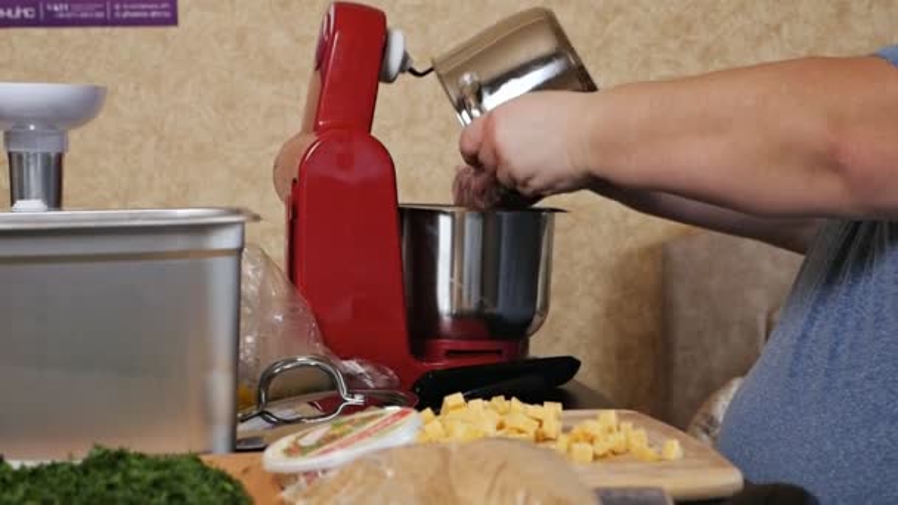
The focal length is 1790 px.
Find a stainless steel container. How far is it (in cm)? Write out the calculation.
Pixel: (510, 64)
Edge pixels: (440, 83), (572, 47)
Apparent size = sqrt((572 - 440)^2 + (83 - 47)^2) = 137 px
Actual size: about 17.4 cm
Depth = focal length * actual size / apparent size = 1790 * 17.4 / 137 = 227.3 cm
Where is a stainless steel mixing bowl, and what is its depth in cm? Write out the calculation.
Pixel: (476, 270)
Edge pixels: (403, 270), (550, 272)
Apparent size = sqrt((550 - 403)^2 + (272 - 270)^2) = 147 px
Actual size: about 18.9 cm
Depth = focal length * actual size / apparent size = 1790 * 18.9 / 147 = 230.1 cm
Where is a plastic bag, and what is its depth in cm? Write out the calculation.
Pixel: (287, 335)
Edge pixels: (241, 268), (352, 387)
Apparent size = sqrt((352 - 241)^2 + (387 - 268)^2) = 163 px
Actual size: about 19.9 cm
Depth = focal length * actual size / apparent size = 1790 * 19.9 / 163 = 218.5 cm
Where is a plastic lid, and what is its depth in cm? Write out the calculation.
Pixel: (341, 440)
Edge pixels: (263, 462), (420, 418)
Apparent size = sqrt((420 - 263)^2 + (462 - 418)^2) = 163 px
Actual size: about 14.4 cm
Depth = focal length * actual size / apparent size = 1790 * 14.4 / 163 = 158.1 cm
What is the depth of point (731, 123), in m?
1.871
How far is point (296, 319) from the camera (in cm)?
220.3
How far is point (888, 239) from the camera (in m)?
1.997
